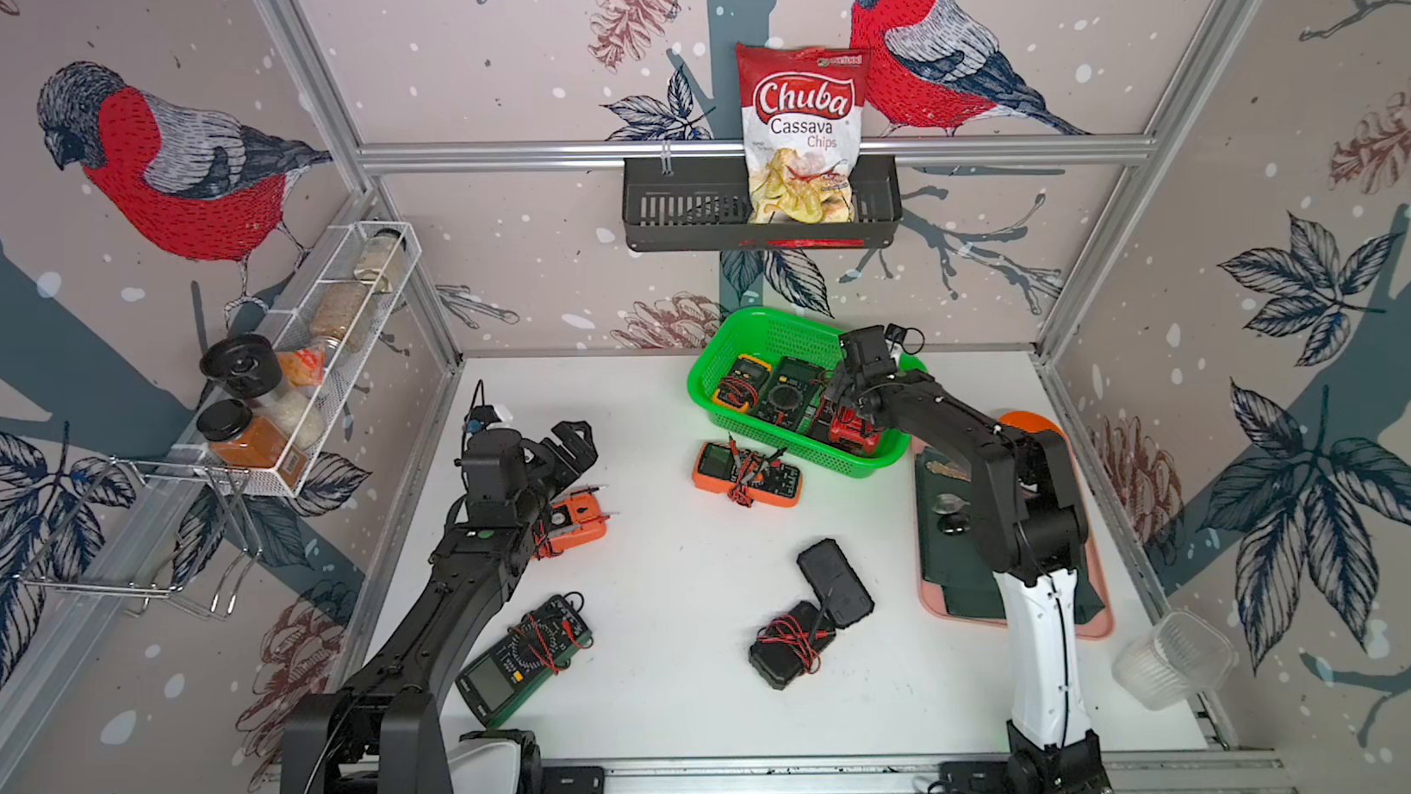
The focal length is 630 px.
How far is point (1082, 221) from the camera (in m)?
1.098
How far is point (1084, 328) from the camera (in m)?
1.182
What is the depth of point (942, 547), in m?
0.953
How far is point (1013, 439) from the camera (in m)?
0.636
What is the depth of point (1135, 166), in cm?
96.2
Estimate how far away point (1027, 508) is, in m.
0.613
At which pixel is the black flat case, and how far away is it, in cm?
(837, 584), 88.7 cm
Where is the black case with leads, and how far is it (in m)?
(790, 645), 0.820 m
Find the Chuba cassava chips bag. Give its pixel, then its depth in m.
(804, 162), 0.851 m
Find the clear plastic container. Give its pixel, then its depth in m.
(1187, 656), 0.904 m
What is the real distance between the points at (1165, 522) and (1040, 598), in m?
0.508
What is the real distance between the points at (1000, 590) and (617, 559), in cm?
54.9
